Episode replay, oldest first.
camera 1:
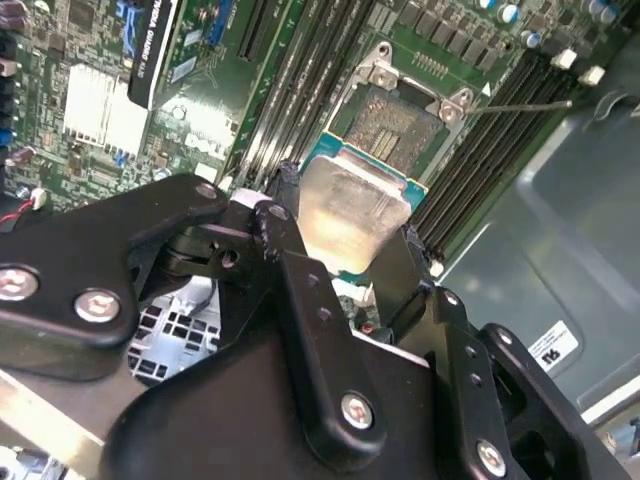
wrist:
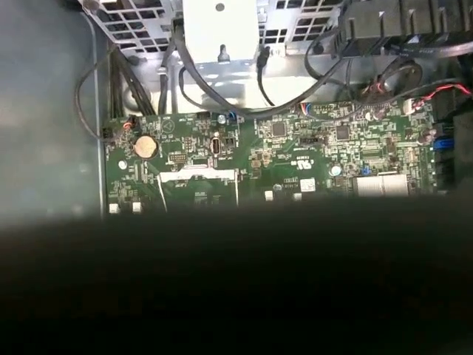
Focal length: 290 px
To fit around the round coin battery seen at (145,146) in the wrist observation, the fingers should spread 22 millimeters.
